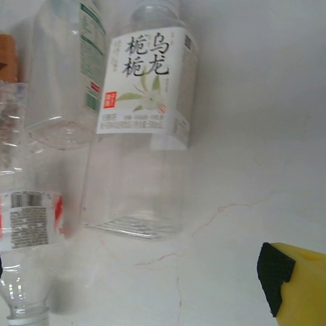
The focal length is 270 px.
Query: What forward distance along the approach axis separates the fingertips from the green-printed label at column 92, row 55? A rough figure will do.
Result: Moving straight along its axis, the tool tip reaches the level of the green-printed label at column 92, row 55 after 18 cm.
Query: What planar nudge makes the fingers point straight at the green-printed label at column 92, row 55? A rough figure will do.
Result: To line the gripper up with the green-printed label at column 92, row 55, it should move 3 cm left and 5 cm up.
